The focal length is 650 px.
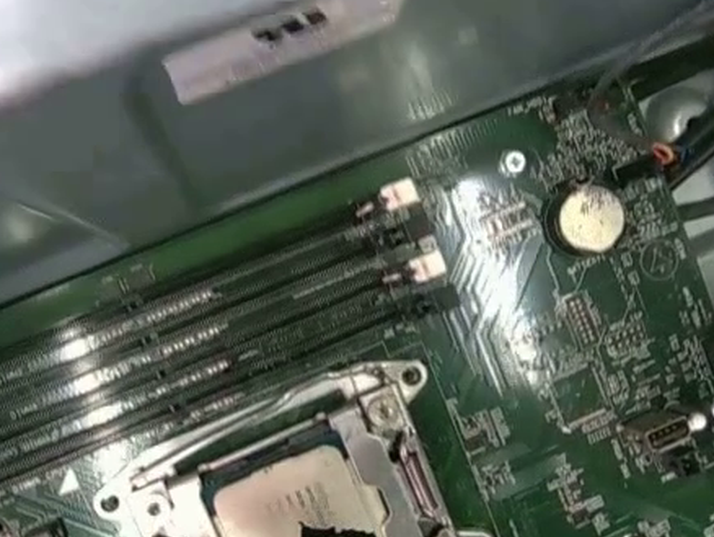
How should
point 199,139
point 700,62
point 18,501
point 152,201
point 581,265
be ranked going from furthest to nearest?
point 700,62 > point 581,265 > point 18,501 > point 152,201 > point 199,139

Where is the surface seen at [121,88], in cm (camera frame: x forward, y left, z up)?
(7.2, 2.7, 2.0)

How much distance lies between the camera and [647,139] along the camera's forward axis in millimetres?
207

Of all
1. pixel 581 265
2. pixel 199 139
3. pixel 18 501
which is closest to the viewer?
pixel 199 139

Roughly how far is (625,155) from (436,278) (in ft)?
0.242

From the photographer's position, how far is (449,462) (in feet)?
0.635

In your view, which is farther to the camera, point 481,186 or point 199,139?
point 481,186

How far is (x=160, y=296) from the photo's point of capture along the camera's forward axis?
0.180m

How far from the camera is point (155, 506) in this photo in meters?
0.175

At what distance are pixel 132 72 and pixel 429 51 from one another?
0.058m

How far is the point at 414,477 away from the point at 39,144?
0.142m

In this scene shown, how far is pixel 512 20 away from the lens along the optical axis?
0.116 metres

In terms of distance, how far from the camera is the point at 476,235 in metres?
0.198

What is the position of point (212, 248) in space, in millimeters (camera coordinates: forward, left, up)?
(183, 41, 6)

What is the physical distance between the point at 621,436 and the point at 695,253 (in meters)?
0.068

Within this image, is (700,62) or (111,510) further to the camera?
(700,62)

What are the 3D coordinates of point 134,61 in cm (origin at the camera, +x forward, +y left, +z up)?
(6.7, 2.3, 2.2)

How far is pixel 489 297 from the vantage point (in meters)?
0.198

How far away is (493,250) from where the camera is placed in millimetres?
198

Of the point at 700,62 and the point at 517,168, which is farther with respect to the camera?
the point at 700,62

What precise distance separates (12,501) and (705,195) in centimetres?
23.9

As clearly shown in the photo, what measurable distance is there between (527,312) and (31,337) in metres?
0.145

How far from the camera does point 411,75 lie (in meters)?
0.123
